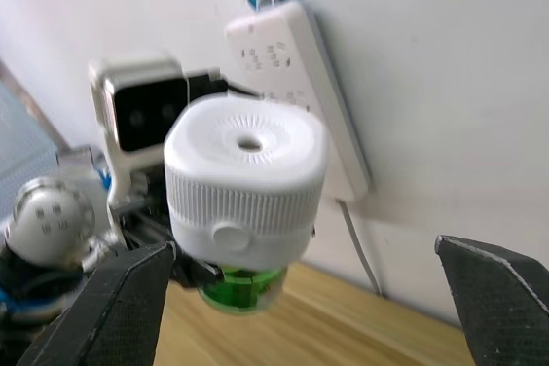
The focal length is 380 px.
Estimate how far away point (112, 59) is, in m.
0.182
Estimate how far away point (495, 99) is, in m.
0.234
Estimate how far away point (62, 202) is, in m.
0.259
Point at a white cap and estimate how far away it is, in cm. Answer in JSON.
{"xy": [245, 160], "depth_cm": 11.4}
